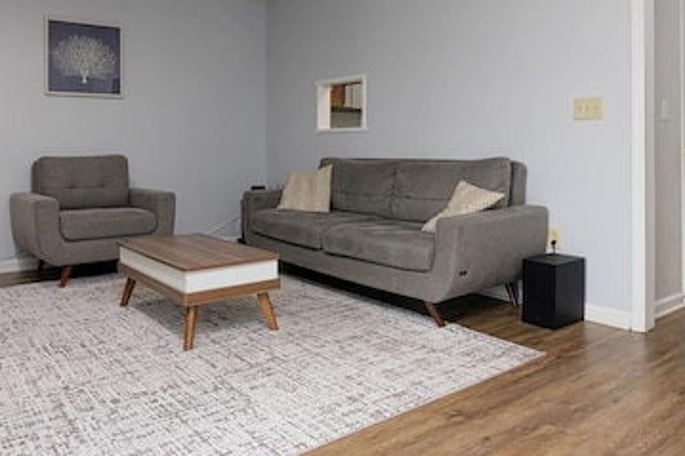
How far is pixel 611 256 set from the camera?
3308 mm

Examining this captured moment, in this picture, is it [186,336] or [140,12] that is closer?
[186,336]

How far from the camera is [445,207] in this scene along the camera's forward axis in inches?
151

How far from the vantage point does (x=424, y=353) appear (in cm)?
280

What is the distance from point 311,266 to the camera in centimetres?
397

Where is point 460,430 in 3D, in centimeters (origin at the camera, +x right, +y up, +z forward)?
(39, -67, 207)

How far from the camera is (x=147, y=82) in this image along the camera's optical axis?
202 inches

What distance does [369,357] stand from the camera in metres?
2.74

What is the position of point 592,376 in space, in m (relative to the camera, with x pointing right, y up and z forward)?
(1.04, -0.61, 2.57)

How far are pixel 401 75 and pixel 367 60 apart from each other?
448mm

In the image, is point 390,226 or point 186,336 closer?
point 186,336

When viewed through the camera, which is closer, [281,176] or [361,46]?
[361,46]

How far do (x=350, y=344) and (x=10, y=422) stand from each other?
4.84 ft

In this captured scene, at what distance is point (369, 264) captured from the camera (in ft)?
11.4

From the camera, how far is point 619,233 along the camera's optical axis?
10.7ft

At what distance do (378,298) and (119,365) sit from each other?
1.74 m

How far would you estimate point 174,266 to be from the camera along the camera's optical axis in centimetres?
280

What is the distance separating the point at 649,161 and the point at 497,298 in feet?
4.04

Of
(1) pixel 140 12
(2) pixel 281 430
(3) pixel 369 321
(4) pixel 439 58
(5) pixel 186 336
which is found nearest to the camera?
(2) pixel 281 430

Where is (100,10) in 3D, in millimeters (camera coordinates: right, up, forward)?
(-2102, 1885, 4784)

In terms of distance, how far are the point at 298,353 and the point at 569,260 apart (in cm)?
160

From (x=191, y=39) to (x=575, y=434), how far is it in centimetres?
468

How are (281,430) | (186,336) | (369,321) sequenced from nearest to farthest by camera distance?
(281,430)
(186,336)
(369,321)
